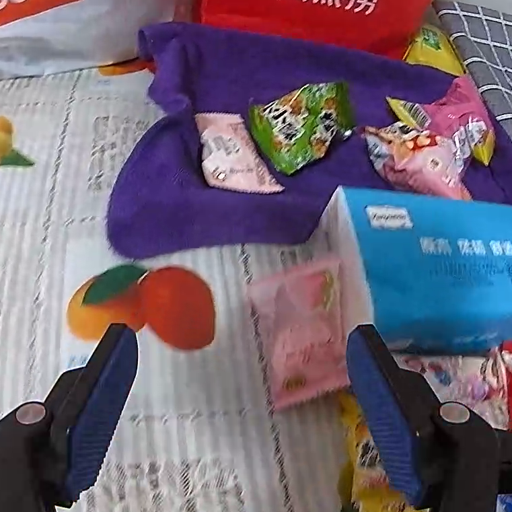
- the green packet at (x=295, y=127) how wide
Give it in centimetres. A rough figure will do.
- Roughly 7 centimetres.
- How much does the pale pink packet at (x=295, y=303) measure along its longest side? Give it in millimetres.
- It measures roughly 67 millimetres.
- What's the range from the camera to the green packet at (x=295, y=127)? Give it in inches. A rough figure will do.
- I'd say 11 inches.
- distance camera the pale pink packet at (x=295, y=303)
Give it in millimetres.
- 207 millimetres, roughly.
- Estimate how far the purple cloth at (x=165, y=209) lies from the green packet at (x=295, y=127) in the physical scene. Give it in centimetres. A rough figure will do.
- Approximately 12 centimetres.
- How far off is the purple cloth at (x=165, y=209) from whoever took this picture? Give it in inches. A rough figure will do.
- About 9 inches from the camera.
